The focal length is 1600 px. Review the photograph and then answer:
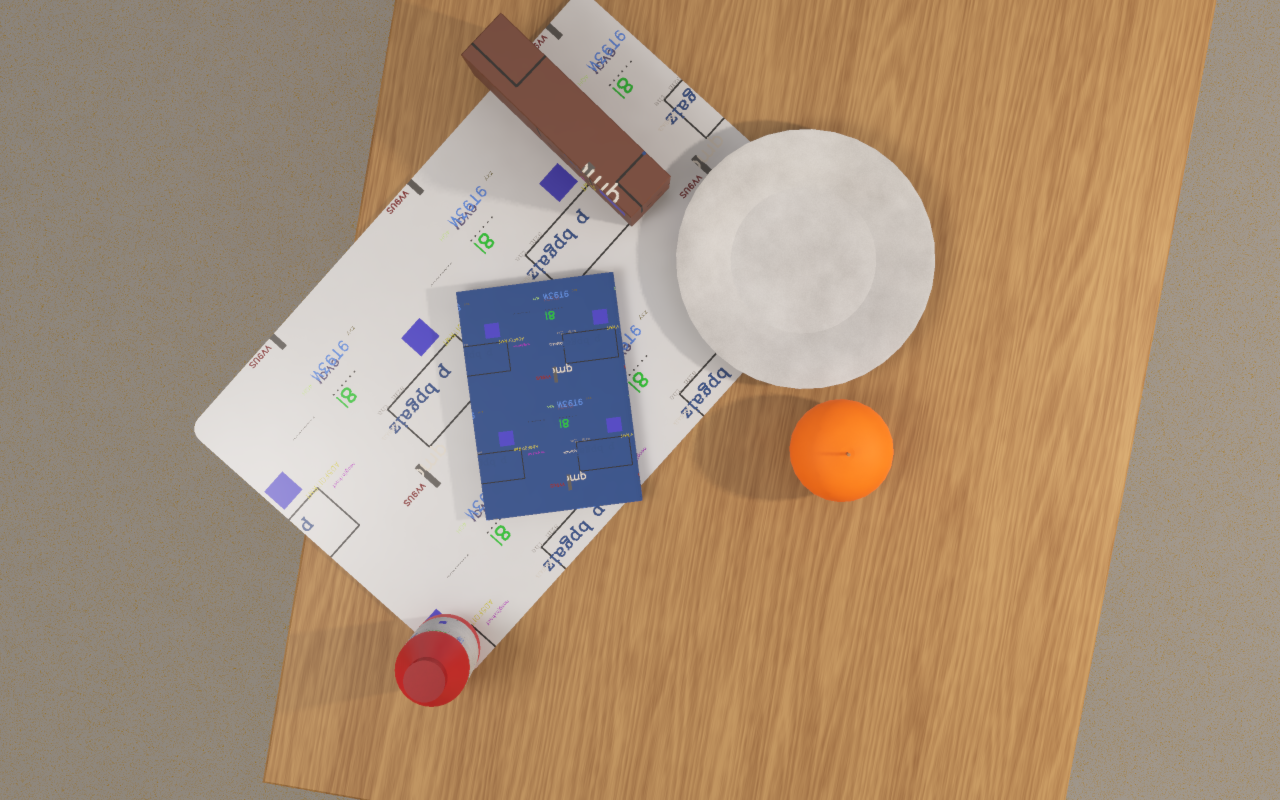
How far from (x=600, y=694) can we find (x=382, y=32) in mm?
945

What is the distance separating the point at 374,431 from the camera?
125.2 centimetres

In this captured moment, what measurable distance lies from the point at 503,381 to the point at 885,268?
308 mm

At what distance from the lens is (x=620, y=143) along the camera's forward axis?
1152mm

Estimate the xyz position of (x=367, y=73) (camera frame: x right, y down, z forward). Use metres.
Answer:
(-0.320, -0.384, 1.879)

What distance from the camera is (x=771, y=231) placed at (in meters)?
1.241

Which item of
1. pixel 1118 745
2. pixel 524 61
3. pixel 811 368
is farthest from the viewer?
pixel 1118 745

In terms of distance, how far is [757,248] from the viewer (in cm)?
124.2

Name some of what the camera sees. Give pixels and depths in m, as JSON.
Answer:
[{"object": "book", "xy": [549, 396], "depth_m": 1.236}, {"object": "bottle", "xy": [437, 660], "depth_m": 1.146}]

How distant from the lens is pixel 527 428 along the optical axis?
1237 mm

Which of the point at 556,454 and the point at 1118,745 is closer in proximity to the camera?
the point at 556,454

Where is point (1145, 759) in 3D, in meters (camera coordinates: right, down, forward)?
(0.603, 0.428, 1.905)

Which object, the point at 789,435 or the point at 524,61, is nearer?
the point at 524,61

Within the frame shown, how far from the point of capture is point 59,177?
6.187ft

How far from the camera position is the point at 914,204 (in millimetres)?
1224

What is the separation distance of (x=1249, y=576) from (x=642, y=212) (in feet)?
3.462

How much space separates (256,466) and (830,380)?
453 millimetres

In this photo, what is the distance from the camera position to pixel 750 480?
1255mm
